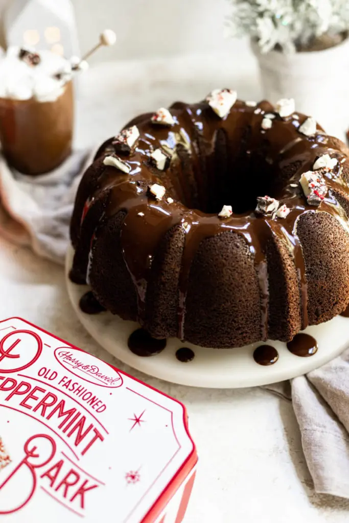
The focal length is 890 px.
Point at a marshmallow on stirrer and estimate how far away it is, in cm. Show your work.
Pixel: (102, 42)
Opposite edges: (72, 68), (114, 32)
Apparent size = sqrt((114 - 72)**2 + (68 - 32)**2) = 55 px
Actual size ~ 4.9 cm
Distance = focal length * actual size / apparent size = 890 * 4.9 / 55 = 79.3 cm
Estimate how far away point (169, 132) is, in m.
0.732
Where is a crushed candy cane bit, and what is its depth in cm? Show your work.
Pixel: (313, 187)
Opposite edges: (308, 170), (319, 204)
Apparent size = sqrt((319 - 308)**2 + (204 - 170)**2) = 36 px
Actual size ~ 2.6 cm
Distance = focal length * actual size / apparent size = 890 * 2.6 / 36 = 64.3 cm
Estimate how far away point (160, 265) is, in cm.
64.3
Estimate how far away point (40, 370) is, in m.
0.591
